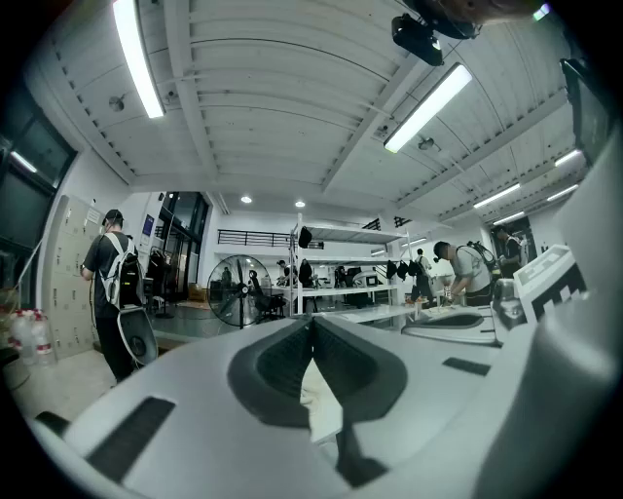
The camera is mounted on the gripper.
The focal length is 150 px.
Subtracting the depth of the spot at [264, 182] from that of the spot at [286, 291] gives 0.45 metres.
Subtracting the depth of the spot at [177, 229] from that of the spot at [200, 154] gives -2.39 metres.
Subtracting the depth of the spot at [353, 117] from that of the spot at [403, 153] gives 0.46 metres.
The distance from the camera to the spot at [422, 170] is 2.08 metres.
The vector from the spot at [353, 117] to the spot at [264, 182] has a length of 1.70 metres.
